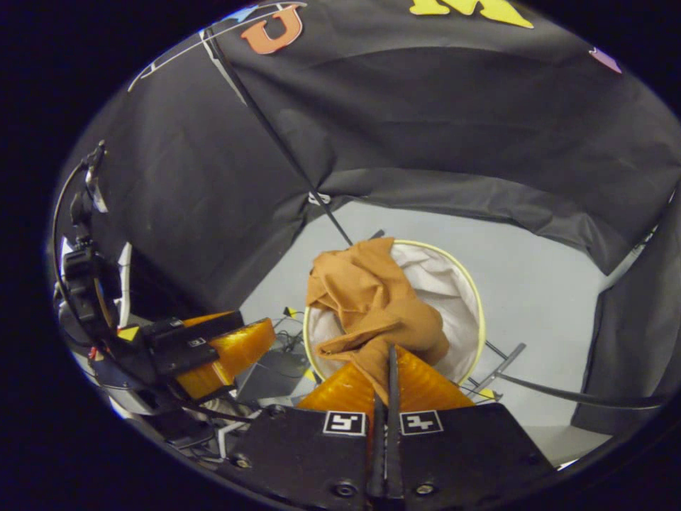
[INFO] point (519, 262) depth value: 0.690 m
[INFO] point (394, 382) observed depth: 0.084 m
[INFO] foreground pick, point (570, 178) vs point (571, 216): point (570, 178)
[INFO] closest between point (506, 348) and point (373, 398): point (373, 398)
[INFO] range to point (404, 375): 0.094 m
